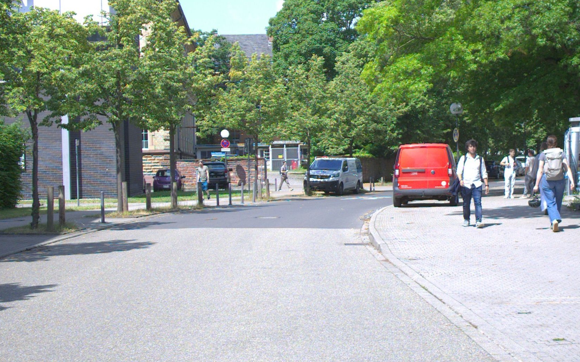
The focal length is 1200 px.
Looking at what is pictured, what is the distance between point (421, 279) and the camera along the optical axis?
15.2 metres

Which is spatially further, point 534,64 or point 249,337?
point 534,64

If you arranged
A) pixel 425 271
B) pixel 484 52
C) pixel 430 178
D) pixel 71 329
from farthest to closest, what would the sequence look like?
pixel 484 52 > pixel 430 178 > pixel 425 271 > pixel 71 329

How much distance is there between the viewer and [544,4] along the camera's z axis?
38348 millimetres

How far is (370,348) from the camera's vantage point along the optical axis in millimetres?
9694

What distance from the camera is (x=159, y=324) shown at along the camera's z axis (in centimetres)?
1102

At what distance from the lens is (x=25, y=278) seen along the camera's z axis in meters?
16.3

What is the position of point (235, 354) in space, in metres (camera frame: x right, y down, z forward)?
(-0.43, 1.35, 9.39)

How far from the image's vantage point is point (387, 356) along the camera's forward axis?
9.37 m

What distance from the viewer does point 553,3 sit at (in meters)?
37.4

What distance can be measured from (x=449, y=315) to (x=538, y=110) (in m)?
35.2

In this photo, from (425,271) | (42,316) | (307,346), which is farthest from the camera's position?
(425,271)

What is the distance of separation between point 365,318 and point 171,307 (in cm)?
214

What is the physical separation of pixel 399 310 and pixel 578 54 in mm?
31121

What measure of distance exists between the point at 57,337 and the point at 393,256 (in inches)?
365

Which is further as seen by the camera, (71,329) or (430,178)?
(430,178)

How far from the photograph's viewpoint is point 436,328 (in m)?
10.8

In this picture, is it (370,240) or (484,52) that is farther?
(484,52)

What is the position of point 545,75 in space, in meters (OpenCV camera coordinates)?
(9.73, -3.99, 45.44)

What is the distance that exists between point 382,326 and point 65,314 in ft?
10.8

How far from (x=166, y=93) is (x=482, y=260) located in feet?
60.0

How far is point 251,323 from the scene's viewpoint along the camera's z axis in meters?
11.1

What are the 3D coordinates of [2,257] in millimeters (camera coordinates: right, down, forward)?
(-4809, 1273, 20065)
